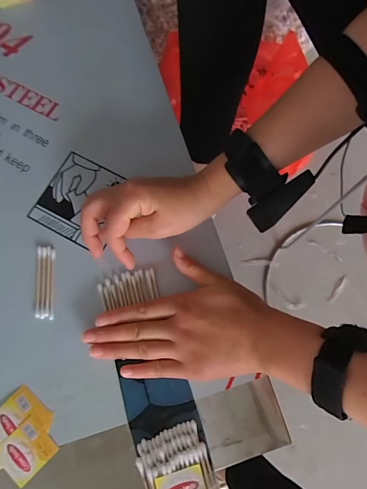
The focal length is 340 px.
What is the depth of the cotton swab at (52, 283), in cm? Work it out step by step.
Opposite edges: (53, 247), (51, 320)
Actual size ≈ 7.3 cm
Apparent size = √((53 - 51)² + (320 - 247)²) = 73 px
Depth = focal length × actual size / apparent size = 340 × 7.3 / 73 = 34.0 cm
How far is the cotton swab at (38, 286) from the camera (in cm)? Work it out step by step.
Opposite edges: (40, 245), (37, 318)
Actual size ≈ 7.3 cm
Apparent size = √((40 - 37)² + (318 - 245)²) = 73 px
Depth = focal length × actual size / apparent size = 340 × 7.3 / 73 = 34.0 cm
